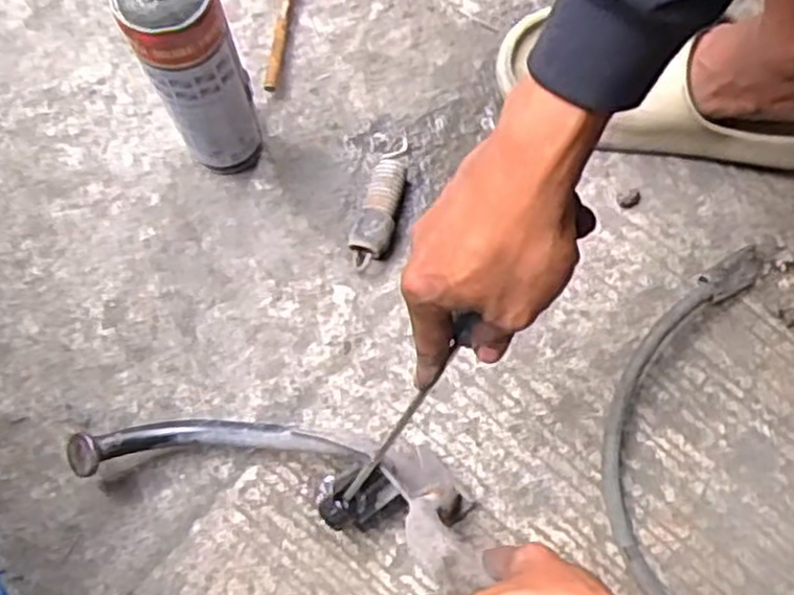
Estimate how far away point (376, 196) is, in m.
0.625
